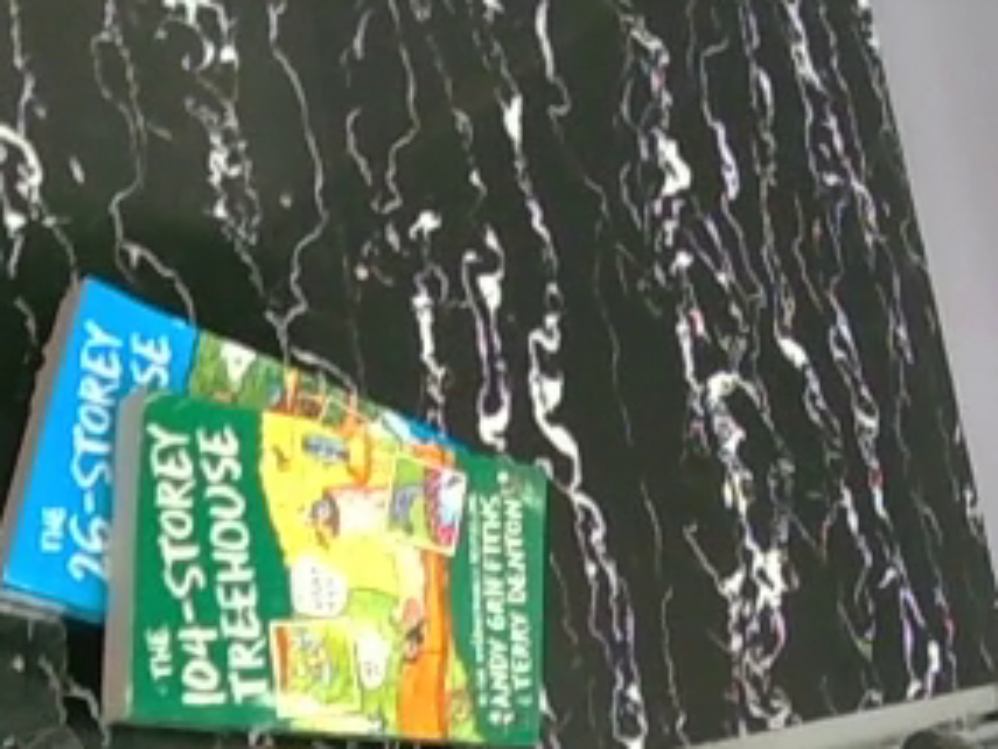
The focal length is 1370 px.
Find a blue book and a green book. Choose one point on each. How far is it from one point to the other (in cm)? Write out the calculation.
Blue book: at (113, 351), depth: about 55.0 cm
Green book: at (316, 572), depth: about 56.4 cm
Gap in the image plane: about 12.0 cm
Depth gap = 56.4 - 55.0 = 1.4 cm
Straight-line distance = sqrt(gap in the image plane^2 + depth gap^2) = sqrt(12.0^2 + 1.4^2) = 12.1 cm
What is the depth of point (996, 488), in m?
0.99
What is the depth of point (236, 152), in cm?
63.4
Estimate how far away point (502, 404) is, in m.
0.71
